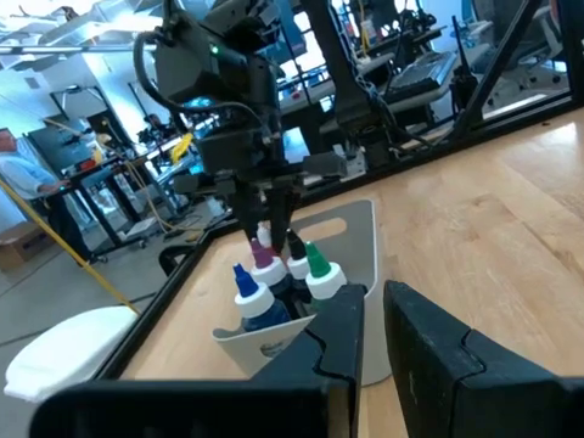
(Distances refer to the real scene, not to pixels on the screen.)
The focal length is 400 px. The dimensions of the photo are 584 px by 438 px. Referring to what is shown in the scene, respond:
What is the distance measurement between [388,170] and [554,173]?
292 mm

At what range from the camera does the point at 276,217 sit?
1.344 feet

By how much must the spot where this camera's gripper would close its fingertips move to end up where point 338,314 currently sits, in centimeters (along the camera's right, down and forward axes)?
(-1.2, 0.0, -2.6)

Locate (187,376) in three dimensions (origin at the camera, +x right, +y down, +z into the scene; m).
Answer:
(-0.108, 0.166, 0.425)

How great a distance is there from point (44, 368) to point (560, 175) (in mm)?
1330

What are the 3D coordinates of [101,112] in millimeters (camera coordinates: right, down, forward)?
(-2058, -1159, 4522)

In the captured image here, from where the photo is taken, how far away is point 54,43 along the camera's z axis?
15.219ft

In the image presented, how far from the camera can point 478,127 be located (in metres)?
0.685

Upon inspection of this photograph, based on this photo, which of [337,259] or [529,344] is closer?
[529,344]

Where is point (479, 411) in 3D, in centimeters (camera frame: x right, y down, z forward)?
(2.5, 2.6, 5.0)

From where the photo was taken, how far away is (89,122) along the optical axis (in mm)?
4411

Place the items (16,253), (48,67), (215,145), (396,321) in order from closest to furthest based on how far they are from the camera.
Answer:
(396,321) < (215,145) < (48,67) < (16,253)

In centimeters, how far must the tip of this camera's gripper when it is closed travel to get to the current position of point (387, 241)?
40.4

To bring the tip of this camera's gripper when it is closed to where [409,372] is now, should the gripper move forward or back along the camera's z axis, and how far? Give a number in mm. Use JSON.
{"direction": "back", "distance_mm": 28}

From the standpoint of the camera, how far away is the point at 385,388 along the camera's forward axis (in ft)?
0.958

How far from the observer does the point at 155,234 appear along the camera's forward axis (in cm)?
452.0

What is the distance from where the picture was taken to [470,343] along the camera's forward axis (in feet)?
0.216

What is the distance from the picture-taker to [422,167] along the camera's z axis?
68.3 centimetres

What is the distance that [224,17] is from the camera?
382mm

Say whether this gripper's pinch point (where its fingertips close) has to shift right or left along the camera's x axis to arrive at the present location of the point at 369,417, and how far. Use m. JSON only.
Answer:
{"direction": "right", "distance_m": 0.034}

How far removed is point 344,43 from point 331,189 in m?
0.254

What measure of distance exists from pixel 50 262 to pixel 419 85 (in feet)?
18.619

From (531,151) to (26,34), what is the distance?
5358 mm

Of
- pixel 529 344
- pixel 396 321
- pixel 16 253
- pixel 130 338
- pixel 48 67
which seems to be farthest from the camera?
pixel 16 253

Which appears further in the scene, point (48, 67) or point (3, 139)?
point (48, 67)

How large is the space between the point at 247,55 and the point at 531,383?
1.353ft
